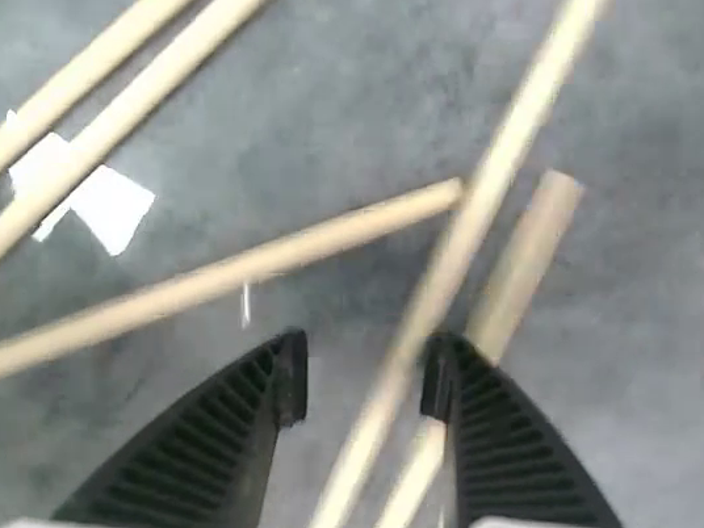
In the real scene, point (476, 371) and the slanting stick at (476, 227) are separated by 2.7 cm, point to point.
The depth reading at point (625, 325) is 12.1 cm.
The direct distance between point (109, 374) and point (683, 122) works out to 12.4 cm.
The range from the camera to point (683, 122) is 10.9 cm.
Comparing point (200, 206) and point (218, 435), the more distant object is point (200, 206).
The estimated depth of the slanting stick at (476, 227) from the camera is 11.5 cm.
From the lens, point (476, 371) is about 10.8 cm away.
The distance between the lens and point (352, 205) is 11.5 cm.
